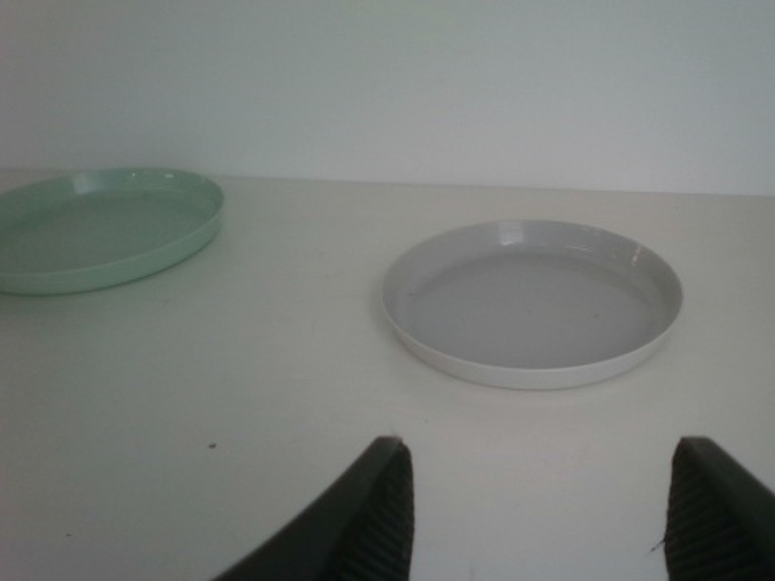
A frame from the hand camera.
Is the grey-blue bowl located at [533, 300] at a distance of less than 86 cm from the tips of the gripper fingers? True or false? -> true
